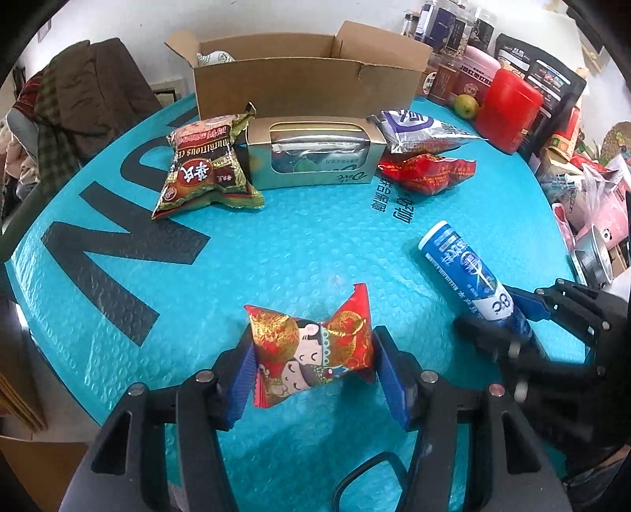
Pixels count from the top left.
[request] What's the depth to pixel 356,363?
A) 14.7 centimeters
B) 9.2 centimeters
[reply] B)
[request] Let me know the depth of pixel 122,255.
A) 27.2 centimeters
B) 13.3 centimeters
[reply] B)
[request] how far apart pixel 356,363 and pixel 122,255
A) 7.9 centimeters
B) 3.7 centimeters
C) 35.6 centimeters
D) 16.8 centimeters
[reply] D)
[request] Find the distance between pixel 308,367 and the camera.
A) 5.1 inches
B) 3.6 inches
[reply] B)
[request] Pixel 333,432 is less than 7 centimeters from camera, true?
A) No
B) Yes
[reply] A)
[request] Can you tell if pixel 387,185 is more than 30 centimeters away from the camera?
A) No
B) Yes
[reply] A)
